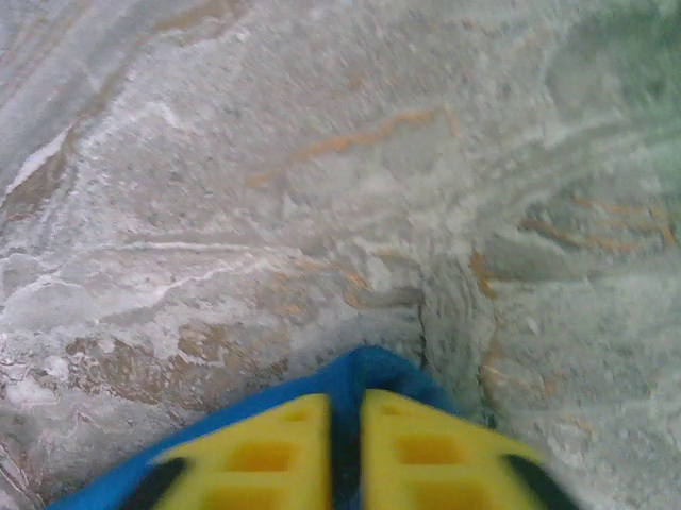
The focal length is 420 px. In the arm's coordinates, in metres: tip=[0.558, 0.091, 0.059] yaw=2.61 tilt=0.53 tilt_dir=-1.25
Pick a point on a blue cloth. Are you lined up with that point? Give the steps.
Blue cloth: pixel (368, 372)
Going straight down, the gripper lands at: (383, 371)
Error right in the picture ~ -0.004 m
Error up in the picture ~ 0.000 m
Picture right, in the arm's axes = (cos(yaw), sin(yaw)) = (cos(2.61), sin(2.61)) = (-0.862, 0.507)
Picture up, in the arm's axes = (-sin(yaw), cos(yaw)) = (-0.507, -0.862)
Move = error right * picture right + error up * picture up = -0.004 * (-0.862, 0.507) + 0.000 * (-0.507, -0.862) = (0.003, -0.002) m
Goal = tip + move = (0.558, 0.091) + (0.003, -0.002) = (0.561, 0.089) m
Distance to move = sqrt(0.003**2 + (-0.002)**2) = 0.004 m
Lined up (within 0.02 m)? 0.004 < 0.02, so yes
